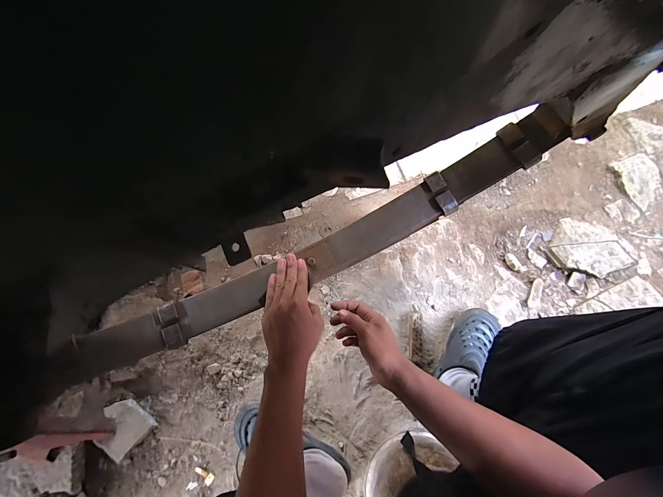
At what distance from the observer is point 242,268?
77.9 cm

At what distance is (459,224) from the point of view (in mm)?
804

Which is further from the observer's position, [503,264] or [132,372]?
[503,264]

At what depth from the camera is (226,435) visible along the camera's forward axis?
0.669 m

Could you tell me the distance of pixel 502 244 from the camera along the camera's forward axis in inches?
31.25

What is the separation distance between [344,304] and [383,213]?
0.577 ft

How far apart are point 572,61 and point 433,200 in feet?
0.913

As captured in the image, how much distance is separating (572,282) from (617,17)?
0.742 metres

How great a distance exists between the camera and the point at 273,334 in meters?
0.442

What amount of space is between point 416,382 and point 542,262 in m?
0.611

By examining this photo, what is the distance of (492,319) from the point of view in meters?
0.670

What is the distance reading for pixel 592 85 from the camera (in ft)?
0.918

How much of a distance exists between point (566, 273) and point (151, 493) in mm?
1133

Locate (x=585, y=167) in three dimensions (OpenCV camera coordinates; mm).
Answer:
(733, -233, 832)

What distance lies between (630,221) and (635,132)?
0.900ft

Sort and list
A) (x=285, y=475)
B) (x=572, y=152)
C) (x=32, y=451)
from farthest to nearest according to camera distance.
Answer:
(x=572, y=152) → (x=32, y=451) → (x=285, y=475)

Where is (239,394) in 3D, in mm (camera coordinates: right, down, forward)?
(-219, 346, 685)

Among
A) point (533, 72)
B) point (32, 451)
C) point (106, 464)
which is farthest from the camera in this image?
point (106, 464)

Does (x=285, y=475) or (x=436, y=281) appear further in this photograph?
(x=436, y=281)

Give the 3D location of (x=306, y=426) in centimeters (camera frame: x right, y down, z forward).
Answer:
(-5.7, 40.5, 65.6)

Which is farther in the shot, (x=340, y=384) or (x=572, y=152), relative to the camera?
(x=572, y=152)

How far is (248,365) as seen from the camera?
70.0 cm

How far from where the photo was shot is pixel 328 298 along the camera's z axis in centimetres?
74.0
